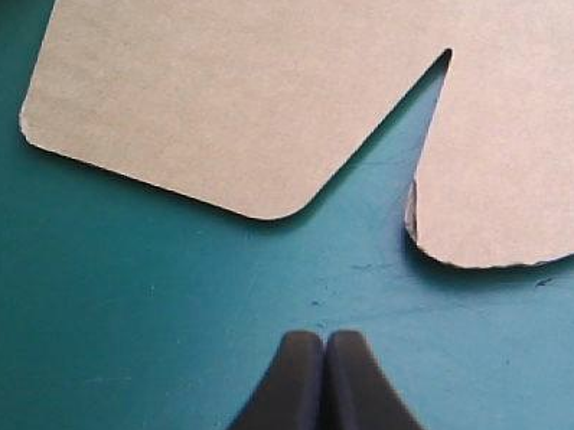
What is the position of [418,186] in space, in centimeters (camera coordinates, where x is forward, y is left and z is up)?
(25.8, -4.8, 1.0)

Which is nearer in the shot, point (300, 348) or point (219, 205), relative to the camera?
point (300, 348)

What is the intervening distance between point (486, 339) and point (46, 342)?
0.482 feet

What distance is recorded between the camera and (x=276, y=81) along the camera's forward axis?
28.4 centimetres

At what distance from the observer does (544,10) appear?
28.9 cm

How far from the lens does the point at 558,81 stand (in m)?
0.273

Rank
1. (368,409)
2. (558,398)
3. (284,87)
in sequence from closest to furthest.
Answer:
(368,409)
(558,398)
(284,87)

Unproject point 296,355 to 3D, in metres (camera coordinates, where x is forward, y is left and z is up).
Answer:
(0.107, -0.001, -0.021)

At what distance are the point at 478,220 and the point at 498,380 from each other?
5.6 centimetres

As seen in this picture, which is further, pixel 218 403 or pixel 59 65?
pixel 59 65

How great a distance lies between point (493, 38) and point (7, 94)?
0.197m

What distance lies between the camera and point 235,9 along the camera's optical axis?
0.301 meters

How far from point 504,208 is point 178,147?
123 mm

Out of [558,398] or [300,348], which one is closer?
[300,348]

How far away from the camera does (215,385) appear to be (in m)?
0.236

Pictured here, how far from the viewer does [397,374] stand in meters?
0.232

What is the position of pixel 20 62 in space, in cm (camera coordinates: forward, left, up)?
(29.8, 10.9, 6.3)

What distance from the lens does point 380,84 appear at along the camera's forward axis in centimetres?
27.9

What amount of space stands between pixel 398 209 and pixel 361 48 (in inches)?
2.88

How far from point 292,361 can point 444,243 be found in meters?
0.154

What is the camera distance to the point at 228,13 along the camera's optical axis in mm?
300

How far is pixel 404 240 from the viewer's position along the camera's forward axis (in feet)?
0.829

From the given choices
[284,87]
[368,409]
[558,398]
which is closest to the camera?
[368,409]
